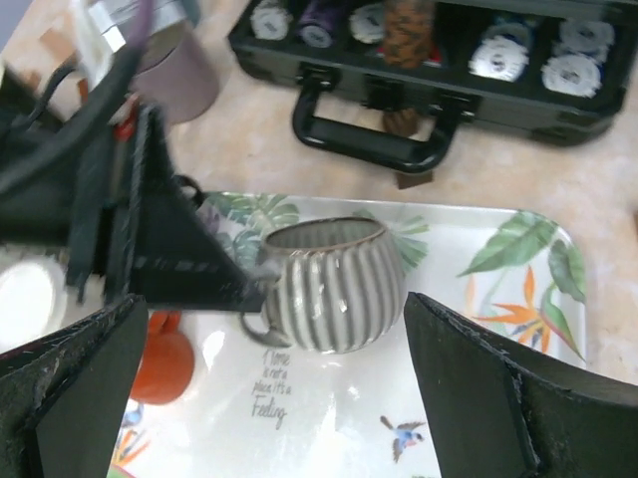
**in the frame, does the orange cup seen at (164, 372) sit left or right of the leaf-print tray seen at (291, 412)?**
Left

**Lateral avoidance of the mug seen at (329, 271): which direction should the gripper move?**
Left

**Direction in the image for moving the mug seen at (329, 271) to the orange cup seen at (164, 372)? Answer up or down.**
Down

